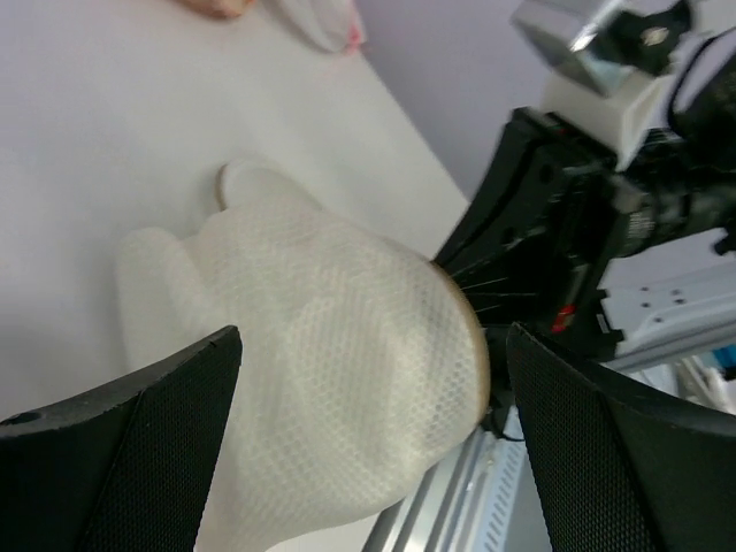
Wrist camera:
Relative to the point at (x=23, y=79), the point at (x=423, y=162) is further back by 0.373 meters.
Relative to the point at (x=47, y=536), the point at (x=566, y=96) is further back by 0.136 meters.
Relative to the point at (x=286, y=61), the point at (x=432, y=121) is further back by 0.217 meters.
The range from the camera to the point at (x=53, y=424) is 0.073 meters.
